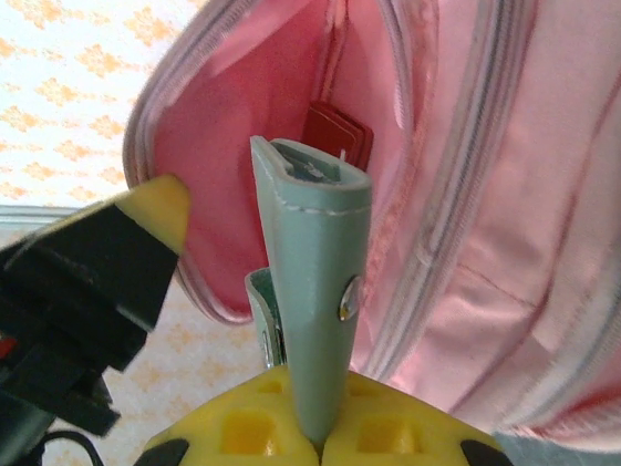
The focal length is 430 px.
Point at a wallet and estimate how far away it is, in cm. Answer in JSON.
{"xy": [313, 288], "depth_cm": 5.9}
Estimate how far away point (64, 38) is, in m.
0.547
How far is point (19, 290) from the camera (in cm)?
16.1
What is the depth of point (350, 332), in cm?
6.4
